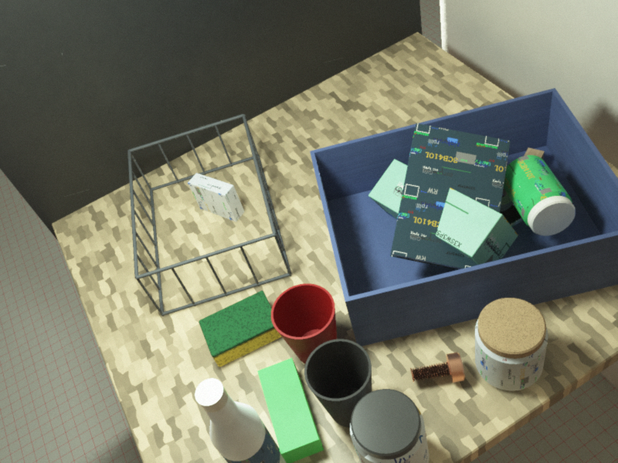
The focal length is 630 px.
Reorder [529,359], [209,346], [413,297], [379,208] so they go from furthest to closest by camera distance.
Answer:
1. [379,208]
2. [209,346]
3. [413,297]
4. [529,359]

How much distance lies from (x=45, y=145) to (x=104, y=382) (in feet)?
3.166

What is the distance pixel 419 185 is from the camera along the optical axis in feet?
3.038

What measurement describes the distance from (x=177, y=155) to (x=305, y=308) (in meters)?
0.508

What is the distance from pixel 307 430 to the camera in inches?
31.93

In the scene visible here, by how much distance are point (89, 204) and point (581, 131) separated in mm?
881

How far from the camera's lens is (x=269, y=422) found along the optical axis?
2.850 feet

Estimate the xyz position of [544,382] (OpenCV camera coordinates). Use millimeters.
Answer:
(308, 197, 828)

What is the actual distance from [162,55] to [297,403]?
65.0cm

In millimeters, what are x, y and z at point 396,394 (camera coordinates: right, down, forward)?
(102, 189, 735)

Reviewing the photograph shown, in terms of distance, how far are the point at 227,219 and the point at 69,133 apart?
317mm

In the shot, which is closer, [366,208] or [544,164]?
[544,164]

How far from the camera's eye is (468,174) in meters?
0.928

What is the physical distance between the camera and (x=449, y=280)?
2.708ft

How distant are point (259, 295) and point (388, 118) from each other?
46.2 centimetres

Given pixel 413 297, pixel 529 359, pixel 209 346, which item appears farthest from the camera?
pixel 209 346

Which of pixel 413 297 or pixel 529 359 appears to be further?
pixel 413 297

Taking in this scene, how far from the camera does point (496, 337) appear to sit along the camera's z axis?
0.773m

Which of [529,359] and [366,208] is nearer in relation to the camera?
[529,359]

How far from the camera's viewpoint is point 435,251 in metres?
0.899

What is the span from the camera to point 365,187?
1094 millimetres

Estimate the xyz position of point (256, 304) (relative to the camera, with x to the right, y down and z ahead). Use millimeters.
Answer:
(-78, 110, 954)

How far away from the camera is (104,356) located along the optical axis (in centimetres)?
99.4
